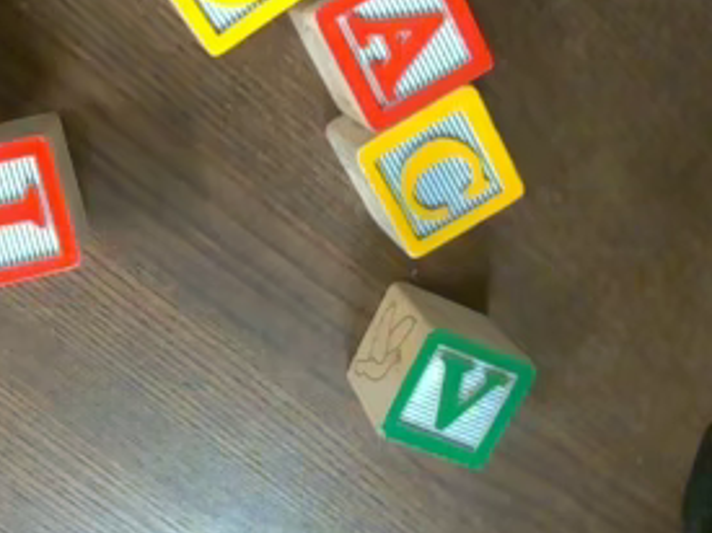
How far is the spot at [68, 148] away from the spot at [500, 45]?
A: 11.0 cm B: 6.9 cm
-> A
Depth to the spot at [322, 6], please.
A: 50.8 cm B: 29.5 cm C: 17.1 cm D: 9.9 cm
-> C
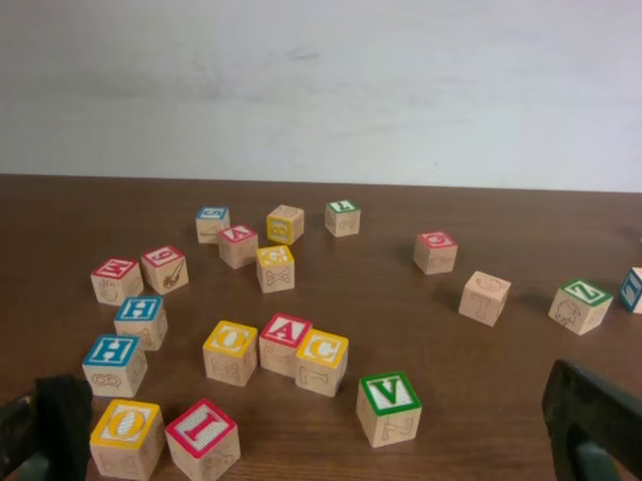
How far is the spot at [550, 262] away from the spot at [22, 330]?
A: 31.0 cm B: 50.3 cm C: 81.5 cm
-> B
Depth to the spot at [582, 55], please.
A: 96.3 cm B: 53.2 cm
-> B
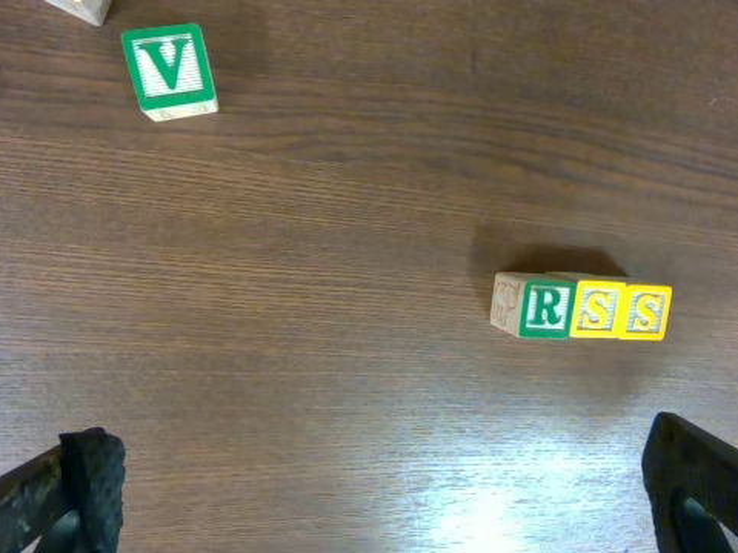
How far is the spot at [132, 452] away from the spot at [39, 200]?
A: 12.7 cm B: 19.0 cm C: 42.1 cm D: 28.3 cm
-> A
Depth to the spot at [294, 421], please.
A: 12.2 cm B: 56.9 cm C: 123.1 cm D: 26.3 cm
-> D
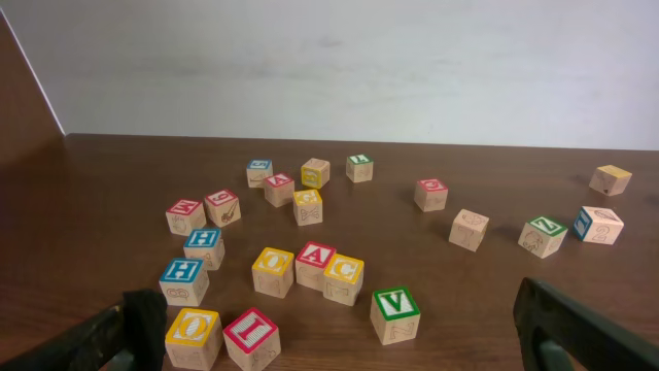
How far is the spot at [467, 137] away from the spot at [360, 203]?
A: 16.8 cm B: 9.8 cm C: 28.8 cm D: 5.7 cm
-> C
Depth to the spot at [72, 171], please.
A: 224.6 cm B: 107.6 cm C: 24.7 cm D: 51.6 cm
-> D
